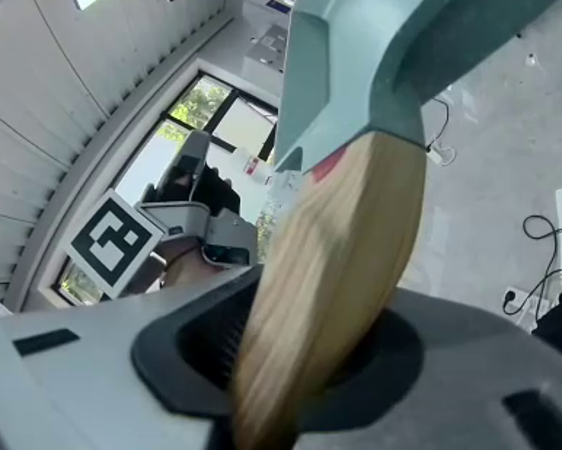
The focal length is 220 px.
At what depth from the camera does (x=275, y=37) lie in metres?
2.267

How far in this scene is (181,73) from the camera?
7.723 ft

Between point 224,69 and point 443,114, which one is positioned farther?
point 224,69

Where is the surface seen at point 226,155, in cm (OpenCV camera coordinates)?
(-73.9, -91.1, 278.0)

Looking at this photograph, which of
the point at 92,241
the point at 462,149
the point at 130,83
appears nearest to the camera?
the point at 92,241

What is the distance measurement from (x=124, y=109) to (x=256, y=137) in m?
1.832

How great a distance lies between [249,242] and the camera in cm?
22.8

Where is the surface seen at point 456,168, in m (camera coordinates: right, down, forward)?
(1.030, -0.270, 1.060)

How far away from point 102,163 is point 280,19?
12.355 ft

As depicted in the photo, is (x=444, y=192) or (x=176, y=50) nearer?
(x=444, y=192)

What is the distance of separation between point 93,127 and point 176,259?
9.181 ft

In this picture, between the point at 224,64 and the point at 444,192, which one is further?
the point at 224,64

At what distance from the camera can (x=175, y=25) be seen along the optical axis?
6.172ft

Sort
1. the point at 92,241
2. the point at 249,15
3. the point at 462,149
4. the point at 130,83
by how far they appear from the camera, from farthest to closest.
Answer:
1. the point at 249,15
2. the point at 130,83
3. the point at 462,149
4. the point at 92,241

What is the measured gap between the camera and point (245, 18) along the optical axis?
8.791 feet

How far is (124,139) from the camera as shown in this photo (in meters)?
2.155

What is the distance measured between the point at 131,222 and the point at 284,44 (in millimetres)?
3185

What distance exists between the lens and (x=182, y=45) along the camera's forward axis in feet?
7.416

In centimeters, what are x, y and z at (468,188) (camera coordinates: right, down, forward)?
(98.6, -13.1, 95.3)

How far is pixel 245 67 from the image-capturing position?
7.622 feet

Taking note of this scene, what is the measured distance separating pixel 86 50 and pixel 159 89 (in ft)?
3.891

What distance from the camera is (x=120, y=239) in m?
0.157

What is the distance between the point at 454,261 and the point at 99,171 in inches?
127.68
